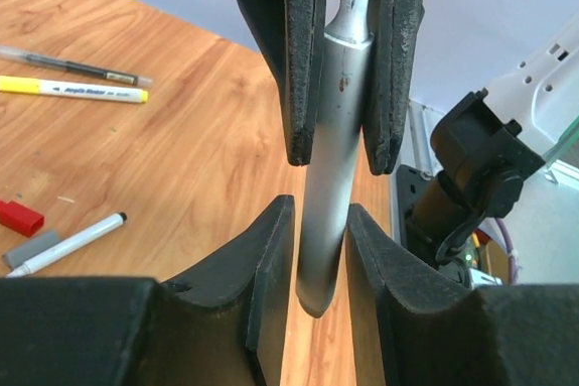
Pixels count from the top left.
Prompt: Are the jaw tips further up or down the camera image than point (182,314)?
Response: Up.

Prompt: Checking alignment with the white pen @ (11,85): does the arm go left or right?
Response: Left.

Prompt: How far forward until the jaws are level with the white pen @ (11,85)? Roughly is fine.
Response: 0.20 metres.

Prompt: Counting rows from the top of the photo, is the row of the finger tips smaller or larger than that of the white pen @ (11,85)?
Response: Larger.

